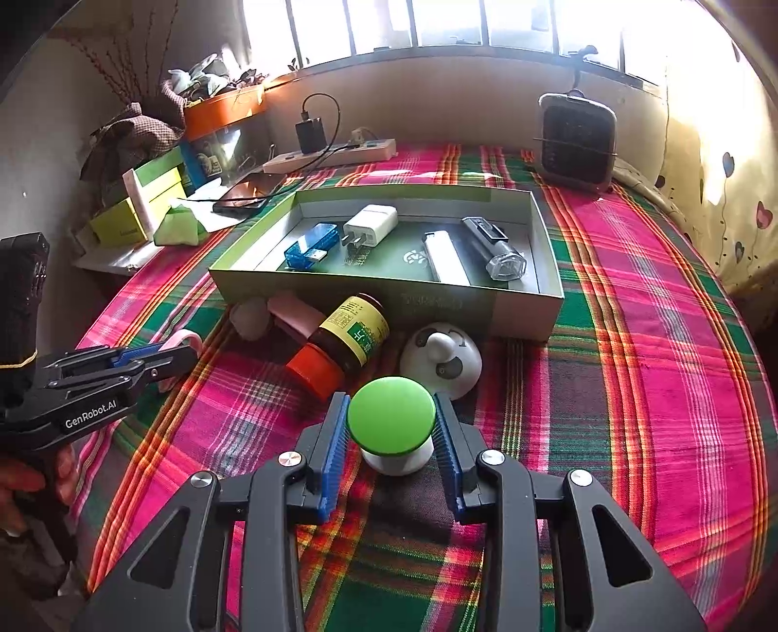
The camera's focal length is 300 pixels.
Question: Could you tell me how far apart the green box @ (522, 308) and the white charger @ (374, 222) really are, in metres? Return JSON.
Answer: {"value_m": 0.147}

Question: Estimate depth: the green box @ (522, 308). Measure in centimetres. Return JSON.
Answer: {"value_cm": 14.9}

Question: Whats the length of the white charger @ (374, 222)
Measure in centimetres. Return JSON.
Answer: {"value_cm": 5.4}

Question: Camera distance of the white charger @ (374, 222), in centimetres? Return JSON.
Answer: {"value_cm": 24.2}

